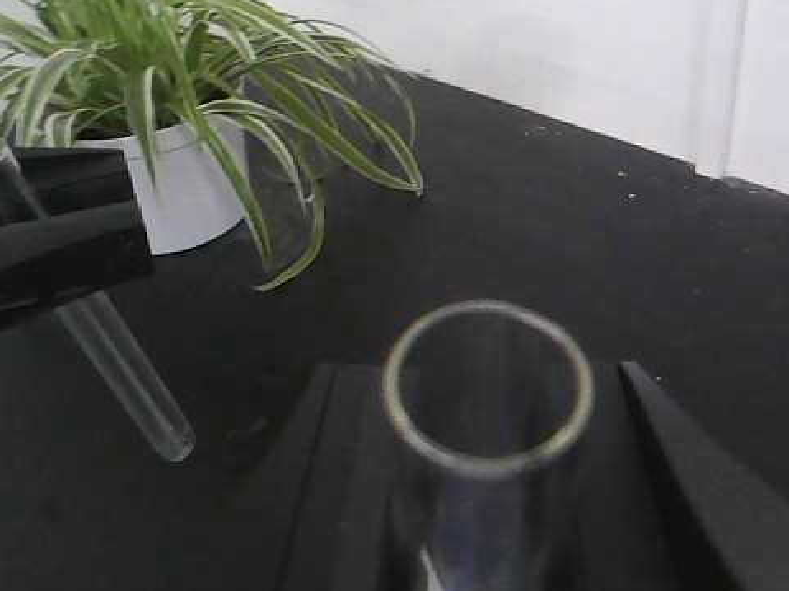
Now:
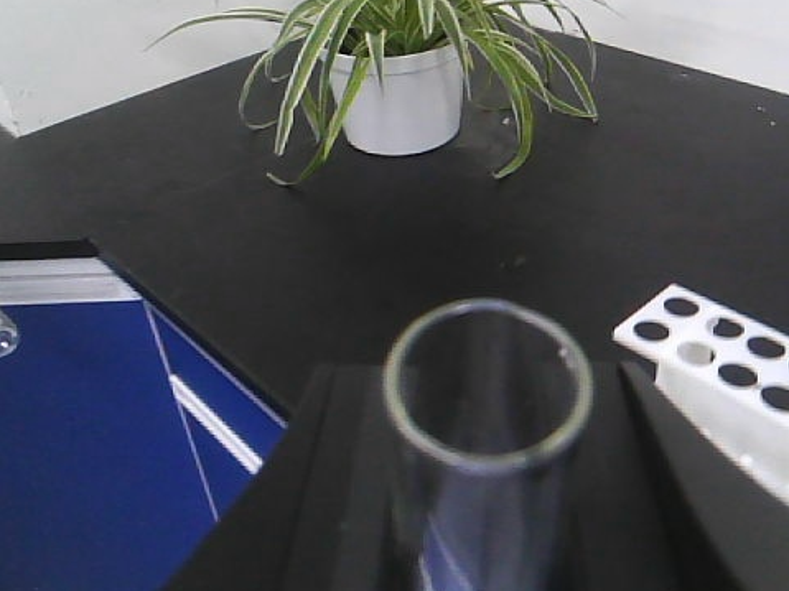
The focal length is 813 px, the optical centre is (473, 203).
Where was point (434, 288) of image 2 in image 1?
[127, 475]
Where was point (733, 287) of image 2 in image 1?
hidden
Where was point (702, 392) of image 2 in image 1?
out of view
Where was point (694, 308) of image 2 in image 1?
hidden
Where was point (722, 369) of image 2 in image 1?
out of view
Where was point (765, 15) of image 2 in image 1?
[624, 59]
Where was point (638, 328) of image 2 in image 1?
out of view
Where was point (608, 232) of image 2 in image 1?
hidden
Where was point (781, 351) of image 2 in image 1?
out of view
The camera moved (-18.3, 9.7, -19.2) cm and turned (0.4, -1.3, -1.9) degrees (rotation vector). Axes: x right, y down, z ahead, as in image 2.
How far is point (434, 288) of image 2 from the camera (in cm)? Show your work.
Match in image 1: (127, 475)
Lens distortion: small
With the camera's turn undone = (127, 475) rotated by (-0.4, 1.3, 1.9) degrees = (139, 467)
Shift in x = 139 − 434 = -295 px
Pixels from centre = 139 − 473 = -334 px
Depth = (focal length × move right − pixels from centre × move ahead) / shift = (813 × (-18.3) − (-334) × (-19.2)) / (-295) = (-14877.9 − 6412.8) / (-295) = -21290.7 / (-295) = 72.2 cm
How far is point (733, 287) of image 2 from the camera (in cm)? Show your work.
Match in image 1: hidden, so can't triangulate
Estimated depth ≈ 71.4 cm
